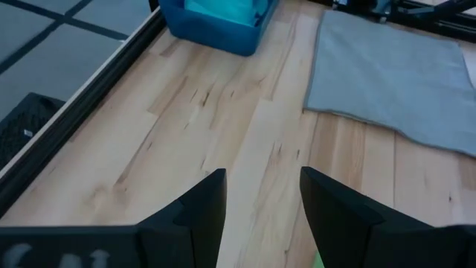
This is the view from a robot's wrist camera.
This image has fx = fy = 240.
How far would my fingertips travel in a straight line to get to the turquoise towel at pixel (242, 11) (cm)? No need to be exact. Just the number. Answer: 45
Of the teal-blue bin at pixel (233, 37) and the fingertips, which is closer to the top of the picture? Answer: the teal-blue bin at pixel (233, 37)
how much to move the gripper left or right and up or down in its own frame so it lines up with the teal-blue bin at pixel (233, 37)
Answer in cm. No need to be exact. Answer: 2 left; 7 up
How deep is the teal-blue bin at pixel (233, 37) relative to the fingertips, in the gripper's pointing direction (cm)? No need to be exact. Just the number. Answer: 35
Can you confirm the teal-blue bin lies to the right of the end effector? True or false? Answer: false
